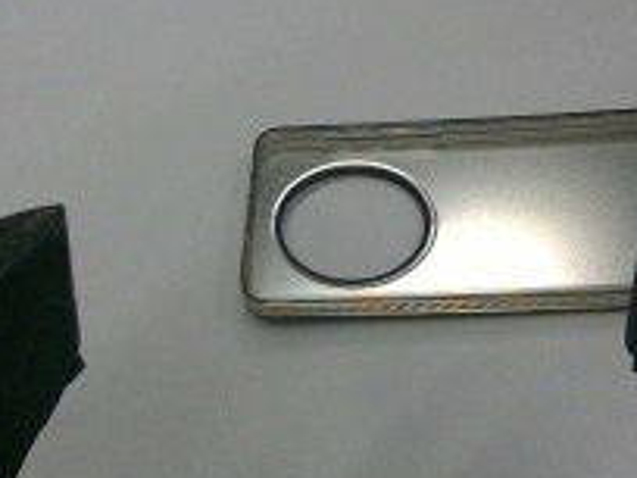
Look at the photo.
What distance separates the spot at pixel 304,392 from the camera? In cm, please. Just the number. 20.4
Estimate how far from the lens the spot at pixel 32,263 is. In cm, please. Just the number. 8.4
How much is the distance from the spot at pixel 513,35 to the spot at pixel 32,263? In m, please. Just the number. 0.269
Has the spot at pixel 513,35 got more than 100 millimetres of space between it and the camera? Yes
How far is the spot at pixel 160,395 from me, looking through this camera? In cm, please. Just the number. 20.7
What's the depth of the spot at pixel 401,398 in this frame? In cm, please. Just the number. 19.9
